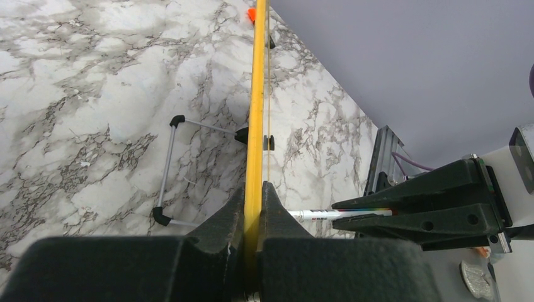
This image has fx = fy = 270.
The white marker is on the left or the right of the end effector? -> Right
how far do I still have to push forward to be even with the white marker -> 4.1 cm
